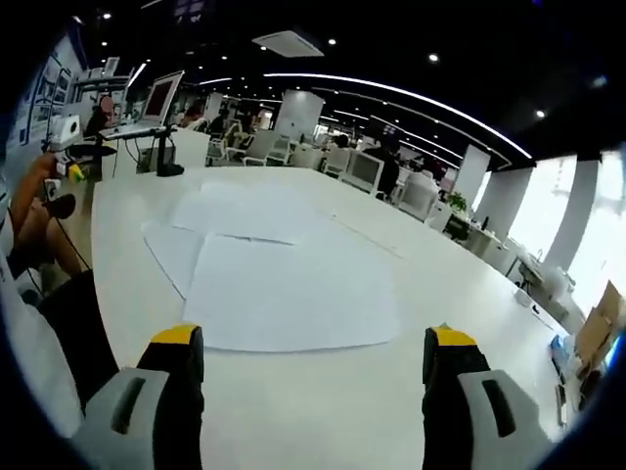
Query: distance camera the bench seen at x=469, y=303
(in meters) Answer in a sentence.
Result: The camera sees the bench seen at x=469, y=303 at a depth of 0.397 meters.
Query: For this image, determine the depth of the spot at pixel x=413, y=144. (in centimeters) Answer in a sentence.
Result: The estimated depth of the spot at pixel x=413, y=144 from the camera is 491.4 centimeters.
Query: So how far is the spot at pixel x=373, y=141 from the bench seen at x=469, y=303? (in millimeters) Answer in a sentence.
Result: The 3D distance between the spot at pixel x=373, y=141 and the bench seen at x=469, y=303 comes to 2968 millimeters.
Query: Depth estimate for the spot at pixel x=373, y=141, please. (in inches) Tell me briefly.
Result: The depth of the spot at pixel x=373, y=141 is 111.0 inches.
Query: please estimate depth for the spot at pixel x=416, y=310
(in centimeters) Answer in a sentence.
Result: In camera coordinates, the spot at pixel x=416, y=310 has a depth of 32.2 centimeters.
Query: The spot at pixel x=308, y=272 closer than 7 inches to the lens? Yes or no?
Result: no
